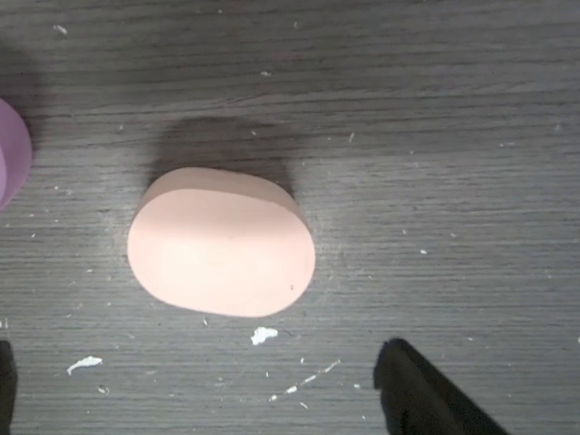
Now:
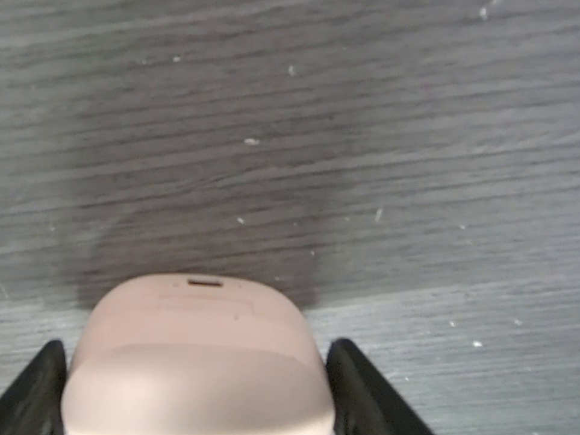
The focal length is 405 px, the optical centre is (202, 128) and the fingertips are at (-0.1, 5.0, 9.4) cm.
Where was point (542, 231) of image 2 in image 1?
[468, 160]
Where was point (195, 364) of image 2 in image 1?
[224, 211]
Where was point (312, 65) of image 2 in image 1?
[309, 23]
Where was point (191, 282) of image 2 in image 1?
[220, 172]
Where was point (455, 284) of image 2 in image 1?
[406, 198]
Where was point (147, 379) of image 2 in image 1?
[190, 221]
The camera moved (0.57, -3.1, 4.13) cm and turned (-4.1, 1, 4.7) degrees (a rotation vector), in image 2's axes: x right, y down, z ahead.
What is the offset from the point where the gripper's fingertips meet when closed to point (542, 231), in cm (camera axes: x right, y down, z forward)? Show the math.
In image 1: (468, 160)
Lens distortion: small
Without the rotation = (468, 160) rotated by (4.1, -1, -4.7) degrees = (458, 109)
Disparity in y = 109 - 231 = -122 px
Pixels from centre = 109 - 128 = -19 px
Depth = (focal length * move down - pixels from centre * move ahead) / disparity = (405 * (-3.1) - (-19) * 4.13) / (-122) = (-1255.5 - (-78.47)) / (-122) = -1177.03 / (-122) = 9.6 cm
Right of the camera ~ 8.1 cm
Down from the camera ~ 2.3 cm
From the fingertips = (right, down, depth) - fingertips = (8.1, 2.3, 9.6) - (-0.1, 5.0, 9.4) = (8.2, -2.7, 0.2) cm
Would closing now pinch that exact spot? no
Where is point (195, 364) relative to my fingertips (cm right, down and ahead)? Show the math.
In image 1: (224, 211)
Lens distortion: small
Without the rotation = (224, 211) rotated by (4.1, -1, -4.7) degrees = (222, 179)
Disparity in y = 179 - 364 = -185 px
Pixels from centre = 179 - 128 = 51 px
Depth = (focal length * move down - pixels from centre * move ahead) / disparity = (405 * (-3.1) - 51 * 4.13) / (-185) = (-1255.5 - 210.63) / (-185) = -1466.13 / (-185) = 7.9 cm
Right of the camera ~ -0.1 cm
Down from the camera ~ 4.3 cm
From the fingertips = (right, down, depth) - fingertips = (-0.1, 4.3, 7.9) - (-0.1, 5.0, 9.4) = (0.0, -0.7, -1.5) cm
Would closing now pinch that exact spot? maybe
